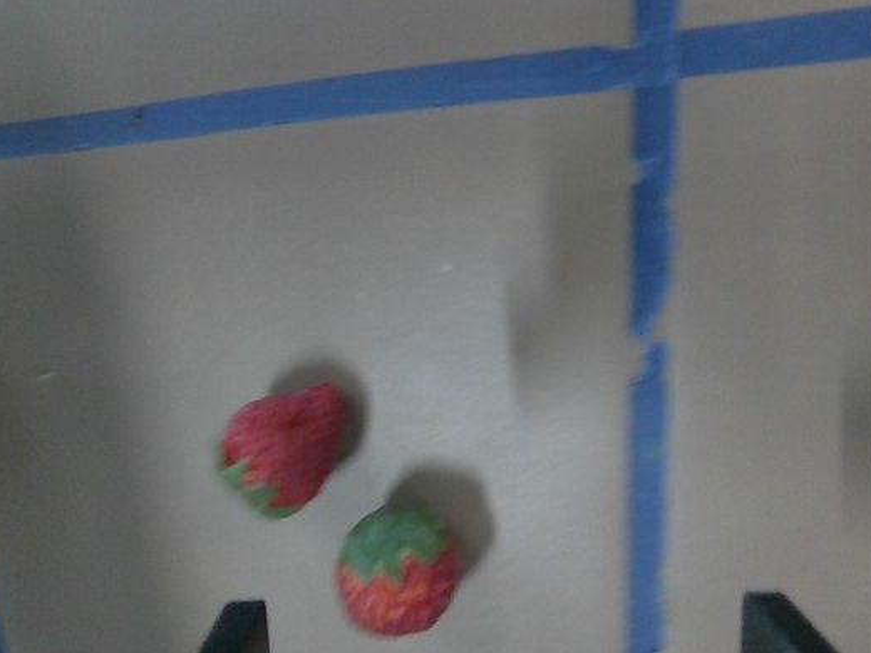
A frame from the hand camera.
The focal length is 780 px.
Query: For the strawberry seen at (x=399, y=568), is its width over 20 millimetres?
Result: yep
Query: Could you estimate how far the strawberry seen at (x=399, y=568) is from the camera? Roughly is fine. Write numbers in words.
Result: two hundred one millimetres
